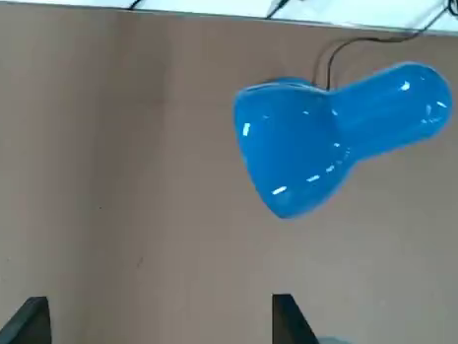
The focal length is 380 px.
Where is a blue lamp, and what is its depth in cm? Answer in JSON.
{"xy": [303, 135], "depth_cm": 25.8}
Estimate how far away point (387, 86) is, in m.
0.24
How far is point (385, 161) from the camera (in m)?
0.58
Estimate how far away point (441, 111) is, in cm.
23.9
